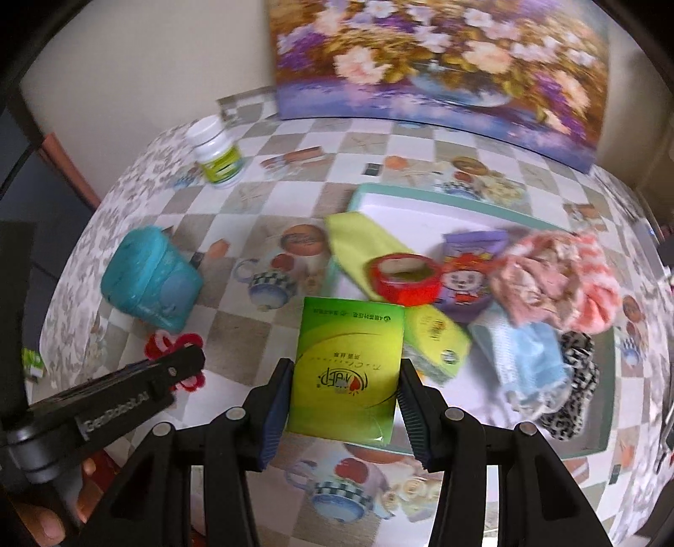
Determine the distance from the purple snack packet at (x=468, y=274) to the red tape roll at (x=404, y=277). Give it in inches. Round it.
Answer: 2 in
Depth estimate for the yellow-green cloth at (x=358, y=248), please. Give it in inches. Round it.
Answer: 8 in
What's the distance from my viewpoint to the teal plastic toy case at (x=150, y=282)? Give it in inches. Round it.
Answer: 7 in
Is the blue face mask at (x=526, y=358) at a shallower depth than the point at (x=290, y=308)? Yes or no?
Answer: yes
depth of the red tape roll at (x=404, y=277)
Give it in inches. Round it.
Answer: 7 in
how far the green label at (x=222, y=166) from the point at (x=472, y=413)
Give it in inches. Round it.
Answer: 15 in
